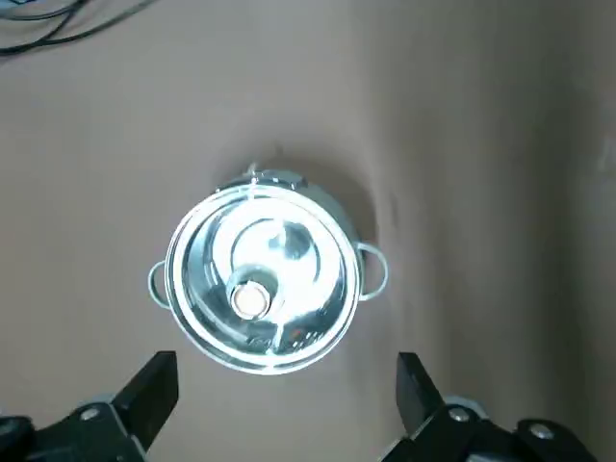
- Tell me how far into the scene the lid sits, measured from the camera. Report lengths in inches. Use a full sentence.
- The lid is at a depth of 16.5in.
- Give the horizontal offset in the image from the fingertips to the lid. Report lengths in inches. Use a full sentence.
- For the fingers to line up with the lid, the hand should shift 1.9in left.
